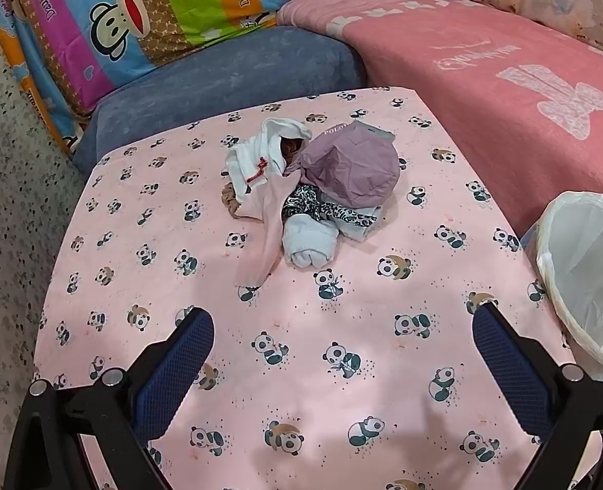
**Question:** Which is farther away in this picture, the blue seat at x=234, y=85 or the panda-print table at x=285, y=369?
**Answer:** blue seat

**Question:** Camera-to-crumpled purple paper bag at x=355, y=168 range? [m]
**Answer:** 0.289

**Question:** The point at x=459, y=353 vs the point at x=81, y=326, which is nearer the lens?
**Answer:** point at x=459, y=353

